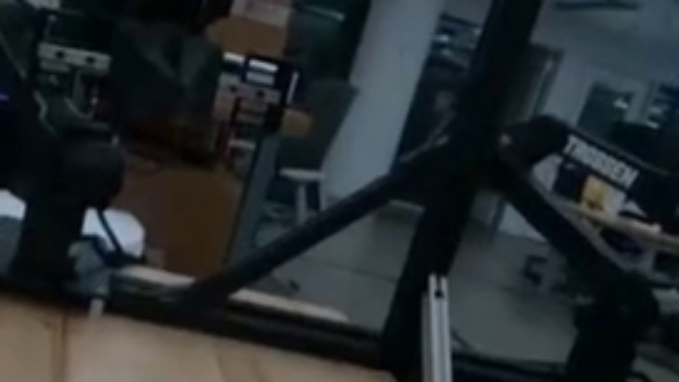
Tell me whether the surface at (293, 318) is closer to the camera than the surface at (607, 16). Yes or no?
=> yes
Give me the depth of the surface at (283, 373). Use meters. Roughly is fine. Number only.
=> 0.73
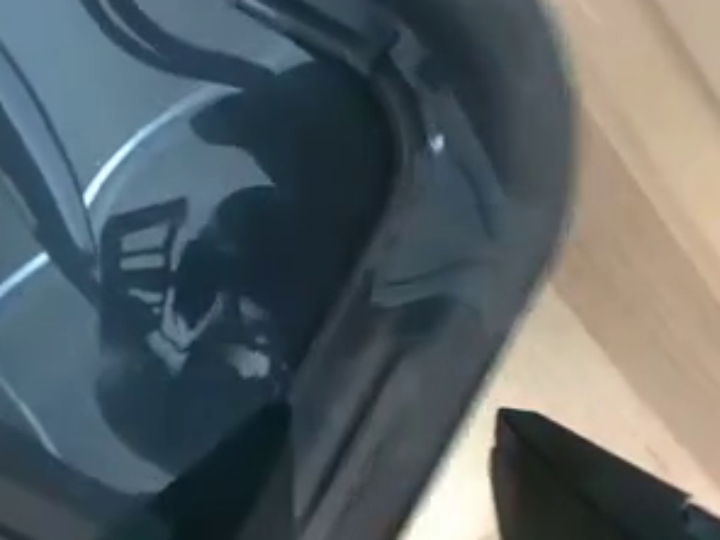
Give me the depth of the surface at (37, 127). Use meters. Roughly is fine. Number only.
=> 0.18
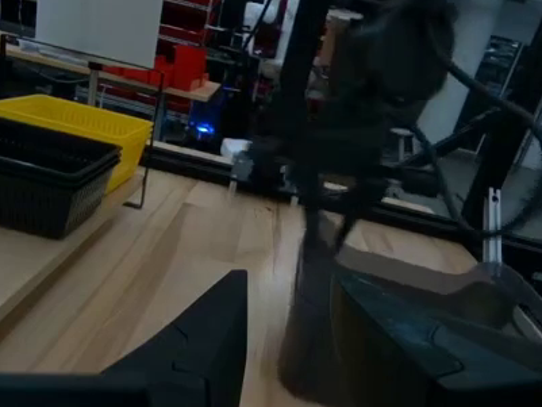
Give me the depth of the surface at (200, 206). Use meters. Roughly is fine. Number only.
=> 0.64
